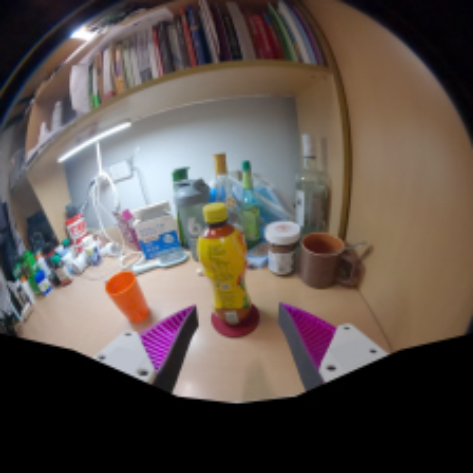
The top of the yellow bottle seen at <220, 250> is 22.1 cm above the work surface.
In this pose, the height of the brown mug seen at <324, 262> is 9.0 cm.
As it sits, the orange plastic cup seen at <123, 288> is 9.1 cm tall.
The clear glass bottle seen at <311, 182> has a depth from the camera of 39.5 cm.
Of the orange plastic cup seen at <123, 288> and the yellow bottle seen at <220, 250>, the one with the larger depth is the orange plastic cup.
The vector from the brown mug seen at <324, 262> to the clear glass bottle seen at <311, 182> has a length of 18.7 cm.
